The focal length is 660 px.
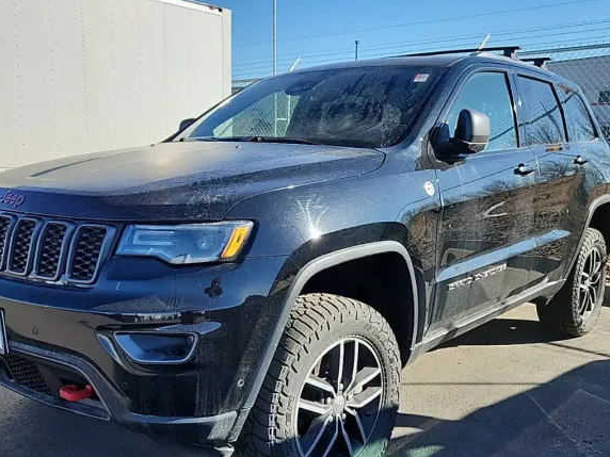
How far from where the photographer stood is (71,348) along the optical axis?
222 centimetres

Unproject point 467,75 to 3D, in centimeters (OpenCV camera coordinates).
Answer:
(86, -81, 361)

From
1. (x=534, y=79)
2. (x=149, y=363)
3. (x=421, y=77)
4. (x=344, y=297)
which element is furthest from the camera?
(x=534, y=79)

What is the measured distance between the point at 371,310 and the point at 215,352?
2.95ft

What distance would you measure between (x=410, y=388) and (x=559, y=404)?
33.7 inches

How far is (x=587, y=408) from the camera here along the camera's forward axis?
12.5ft

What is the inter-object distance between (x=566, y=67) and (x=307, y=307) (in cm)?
1743

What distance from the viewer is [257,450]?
242cm

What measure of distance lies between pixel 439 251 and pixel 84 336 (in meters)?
1.70

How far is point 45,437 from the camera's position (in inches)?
130

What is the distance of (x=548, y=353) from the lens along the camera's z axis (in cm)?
482

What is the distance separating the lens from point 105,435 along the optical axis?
3335 mm

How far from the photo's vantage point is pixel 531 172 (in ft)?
13.0

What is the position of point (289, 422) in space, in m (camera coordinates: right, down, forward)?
(-0.06, 0.73, 2.45)

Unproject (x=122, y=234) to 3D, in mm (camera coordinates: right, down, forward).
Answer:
(-623, 22, 2225)

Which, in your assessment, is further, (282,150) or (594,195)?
(594,195)

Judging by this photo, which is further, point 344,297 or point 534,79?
point 534,79

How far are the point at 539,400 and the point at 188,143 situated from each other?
2554 mm

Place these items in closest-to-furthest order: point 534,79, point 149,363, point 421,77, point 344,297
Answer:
point 149,363 < point 344,297 < point 421,77 < point 534,79

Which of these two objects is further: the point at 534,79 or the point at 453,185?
the point at 534,79

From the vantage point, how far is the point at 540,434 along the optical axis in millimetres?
3460

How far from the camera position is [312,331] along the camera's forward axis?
2491 mm

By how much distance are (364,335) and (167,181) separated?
3.39 ft
